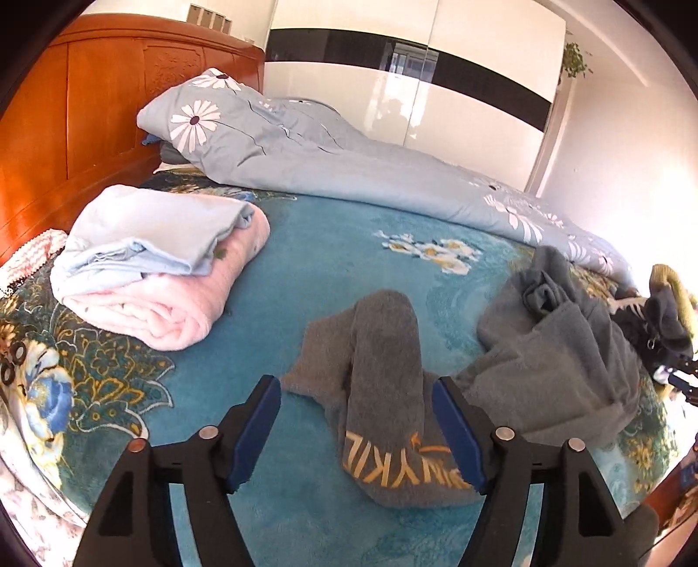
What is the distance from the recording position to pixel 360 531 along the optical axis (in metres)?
0.140

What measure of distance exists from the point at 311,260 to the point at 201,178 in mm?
515

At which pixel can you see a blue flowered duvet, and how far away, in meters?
(327, 162), 0.664 meters

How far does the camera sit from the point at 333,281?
0.358 m

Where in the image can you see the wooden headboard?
(66, 122)

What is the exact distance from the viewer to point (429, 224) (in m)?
0.585

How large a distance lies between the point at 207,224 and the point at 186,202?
0.082 m

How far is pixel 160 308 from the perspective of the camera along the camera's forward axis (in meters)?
0.208

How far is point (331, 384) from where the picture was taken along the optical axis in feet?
0.687

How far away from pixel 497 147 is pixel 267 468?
2.164 m

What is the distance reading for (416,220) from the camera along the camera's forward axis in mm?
593

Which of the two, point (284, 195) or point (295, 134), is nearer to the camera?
point (284, 195)

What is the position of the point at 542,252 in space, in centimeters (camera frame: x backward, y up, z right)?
(-39.7, 10.1, 34.6)

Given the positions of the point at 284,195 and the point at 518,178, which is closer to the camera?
the point at 284,195

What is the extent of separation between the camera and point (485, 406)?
193 mm

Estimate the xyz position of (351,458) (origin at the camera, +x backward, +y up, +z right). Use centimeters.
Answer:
(-16.7, -10.6, -0.2)

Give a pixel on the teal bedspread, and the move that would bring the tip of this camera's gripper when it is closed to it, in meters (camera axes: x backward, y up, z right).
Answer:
(327,262), offset (-0.261, 0.101, -0.038)

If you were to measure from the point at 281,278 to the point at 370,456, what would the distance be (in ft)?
0.819

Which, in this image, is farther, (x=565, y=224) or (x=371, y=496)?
(x=565, y=224)

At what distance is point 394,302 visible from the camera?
0.722 feet
